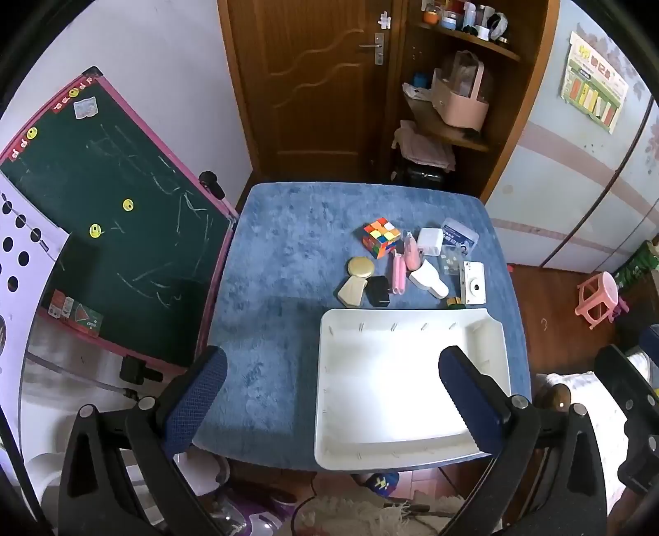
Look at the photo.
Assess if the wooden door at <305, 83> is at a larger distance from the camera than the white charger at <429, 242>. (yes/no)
Yes.

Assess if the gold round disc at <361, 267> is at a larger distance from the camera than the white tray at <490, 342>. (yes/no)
Yes.

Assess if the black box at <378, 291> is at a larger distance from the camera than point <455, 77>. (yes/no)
No.

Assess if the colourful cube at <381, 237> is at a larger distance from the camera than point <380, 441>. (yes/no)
Yes.

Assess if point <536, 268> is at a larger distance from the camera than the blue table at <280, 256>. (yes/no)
Yes.

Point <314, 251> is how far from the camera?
52.8 centimetres.

